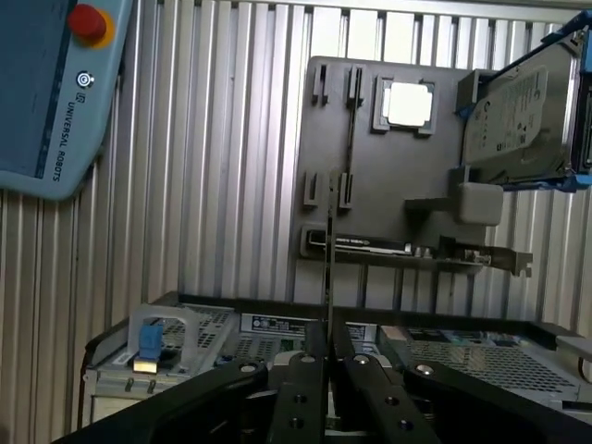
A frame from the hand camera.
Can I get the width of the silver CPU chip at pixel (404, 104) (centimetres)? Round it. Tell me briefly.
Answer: 5 cm or so.
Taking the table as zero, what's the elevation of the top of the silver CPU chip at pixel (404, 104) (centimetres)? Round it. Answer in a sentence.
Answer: Its top is 2 cm up.
